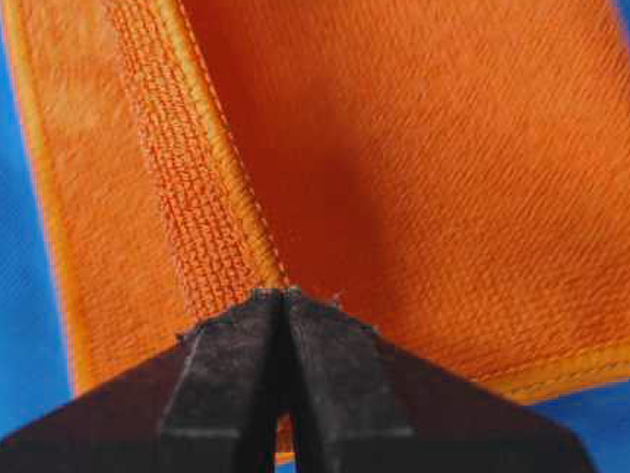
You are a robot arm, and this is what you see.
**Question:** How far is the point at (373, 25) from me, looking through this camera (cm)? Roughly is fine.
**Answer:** 20 centimetres.

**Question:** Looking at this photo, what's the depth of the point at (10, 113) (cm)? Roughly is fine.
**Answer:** 23 centimetres.

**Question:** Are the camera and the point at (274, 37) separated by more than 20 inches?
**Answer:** No.

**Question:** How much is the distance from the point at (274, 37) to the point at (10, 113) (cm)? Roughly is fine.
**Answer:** 8 centimetres.

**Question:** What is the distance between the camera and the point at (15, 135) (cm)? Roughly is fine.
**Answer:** 23 centimetres.

